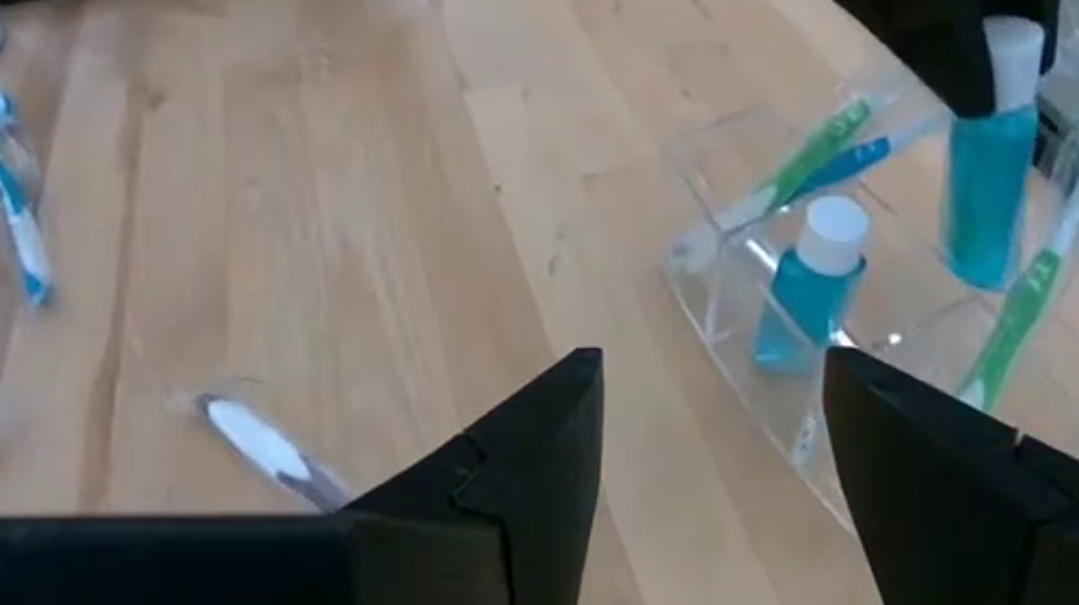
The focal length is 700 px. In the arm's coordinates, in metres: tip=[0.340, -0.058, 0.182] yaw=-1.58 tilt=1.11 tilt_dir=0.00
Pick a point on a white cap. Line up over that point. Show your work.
White cap: at (833, 232)
Spot straight below the gripper: below the picture
Offset right in the picture ≈ 0.054 m
Offset up in the picture ≈ 0.115 m
Picture right, in the arm's axes = (cos(yaw), sin(yaw)) = (cos(-1.58), sin(-1.58)) = (-0.009, -1.000)
Picture up, in the arm's axes = (-sin(yaw), cos(yaw)) = (1.000, -0.009)
Move = offset right × picture right + offset up × picture up = 0.054 × (-0.009, -1.000) + 0.115 × (1.000, -0.009) = (0.115, -0.055) m
Goal = tip + move = (0.340, -0.058) + (0.115, -0.055) = (0.455, -0.113) m
Distance to move = √(0.115² + (-0.055)²) = 0.127 m
Already lined up (within 0.02 m)? 0.127 ≥ 0.02, so no
